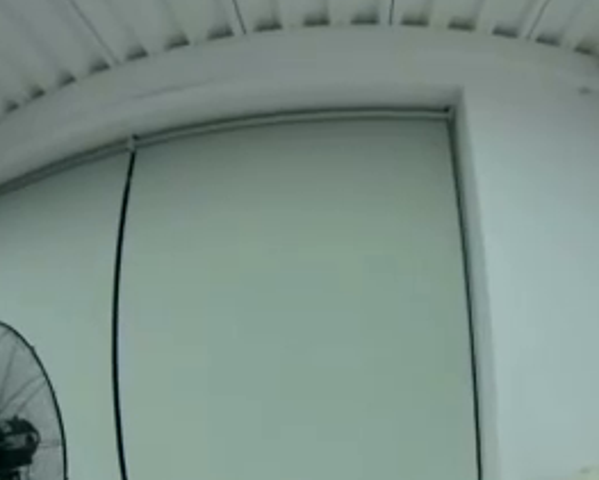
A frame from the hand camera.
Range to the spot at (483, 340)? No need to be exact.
1.3 m.
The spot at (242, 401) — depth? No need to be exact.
1.4 m.
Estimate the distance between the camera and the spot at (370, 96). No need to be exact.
1.8 m.
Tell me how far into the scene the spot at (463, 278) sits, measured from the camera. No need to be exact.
1.5 m.
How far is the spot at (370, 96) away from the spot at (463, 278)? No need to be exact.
1.0 m.
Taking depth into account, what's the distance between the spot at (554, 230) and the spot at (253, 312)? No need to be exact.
1.4 m.
